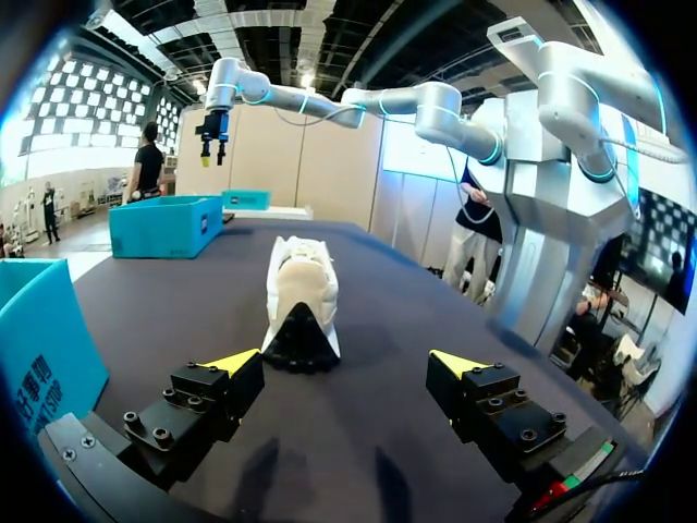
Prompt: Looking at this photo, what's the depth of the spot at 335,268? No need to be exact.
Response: 562mm

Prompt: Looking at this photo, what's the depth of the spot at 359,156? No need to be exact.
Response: 2182mm

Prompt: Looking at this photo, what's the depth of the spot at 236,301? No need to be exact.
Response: 356mm

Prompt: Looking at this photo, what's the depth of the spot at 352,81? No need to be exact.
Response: 4526mm

